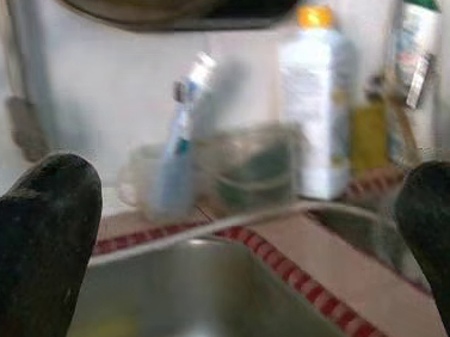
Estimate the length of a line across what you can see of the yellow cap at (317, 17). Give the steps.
Physical span ≈ 3.9 cm
Edge pixels: (299, 17), (333, 17)
Apparent span = 333 − 299 = 34 px
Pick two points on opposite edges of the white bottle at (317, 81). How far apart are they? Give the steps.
Physical span ≈ 22.4 cm
Edge pixels: (317, 6), (317, 198)
Apparent span = 198 − 6 = 192 px
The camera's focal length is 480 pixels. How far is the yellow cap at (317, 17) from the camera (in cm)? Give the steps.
Distance = focal length × physical span ÷ apparent span = 480 × 3.9 ÷ 34 = 55.1 cm
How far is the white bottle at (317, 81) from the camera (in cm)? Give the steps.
Distance = focal length × physical span ÷ apparent span = 480 × 22.4 ÷ 192 = 56.0 cm
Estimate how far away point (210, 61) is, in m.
0.495
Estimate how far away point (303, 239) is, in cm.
48.8
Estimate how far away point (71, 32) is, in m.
0.513
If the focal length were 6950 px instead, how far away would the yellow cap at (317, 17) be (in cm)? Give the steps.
Distance = focal length × physical span ÷ apparent span = 6950 × 3.9 ÷ 34 = 797.2 cm
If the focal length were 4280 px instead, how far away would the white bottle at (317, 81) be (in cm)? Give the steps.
Distance = focal length × physical span ÷ apparent span = 4280 × 22.4 ÷ 192 = 499.3 cm
